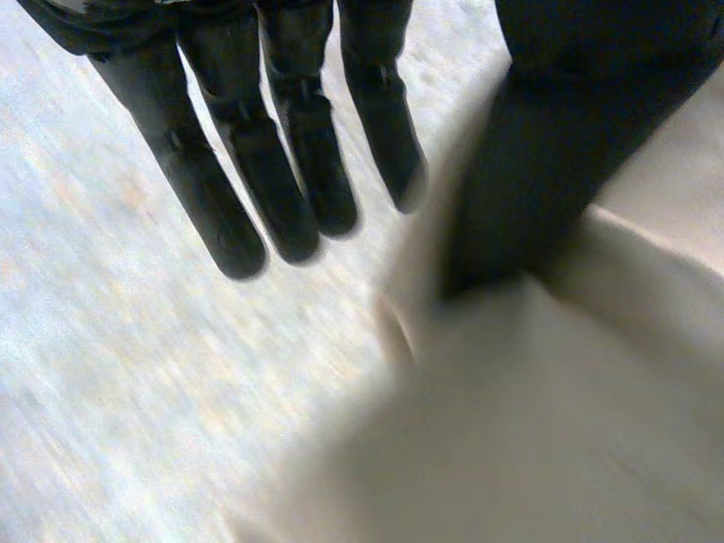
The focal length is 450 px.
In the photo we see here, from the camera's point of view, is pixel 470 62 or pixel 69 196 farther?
pixel 470 62

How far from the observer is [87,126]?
461mm

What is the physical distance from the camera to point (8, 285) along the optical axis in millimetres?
451

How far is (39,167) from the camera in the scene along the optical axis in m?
0.454

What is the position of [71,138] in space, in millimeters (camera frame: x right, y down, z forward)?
(-304, -143, 459)

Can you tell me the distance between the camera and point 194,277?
484 mm

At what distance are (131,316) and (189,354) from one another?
0.239ft

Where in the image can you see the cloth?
(543, 430)

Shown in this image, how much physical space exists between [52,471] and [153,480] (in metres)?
0.100

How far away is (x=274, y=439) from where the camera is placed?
0.501m

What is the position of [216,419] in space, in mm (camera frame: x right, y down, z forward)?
(-162, 159, 490)

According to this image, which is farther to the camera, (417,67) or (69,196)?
(417,67)

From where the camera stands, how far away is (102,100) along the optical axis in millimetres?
464

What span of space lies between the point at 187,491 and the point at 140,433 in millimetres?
82

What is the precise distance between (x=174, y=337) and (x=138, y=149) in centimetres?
20.5

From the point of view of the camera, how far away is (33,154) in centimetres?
45.2

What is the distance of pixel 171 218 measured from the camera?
0.479m
